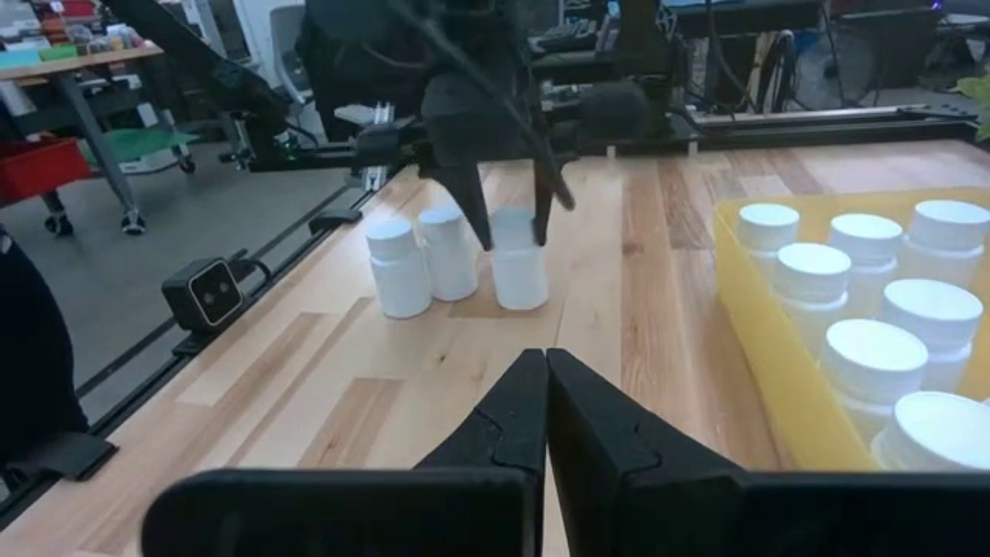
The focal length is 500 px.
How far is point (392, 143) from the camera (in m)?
0.314
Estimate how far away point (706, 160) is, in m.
0.648
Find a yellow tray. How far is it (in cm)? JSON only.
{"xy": [826, 446], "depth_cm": 20.4}
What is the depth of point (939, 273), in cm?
30.6
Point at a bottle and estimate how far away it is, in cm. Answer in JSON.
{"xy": [404, 296], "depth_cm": 39.0}
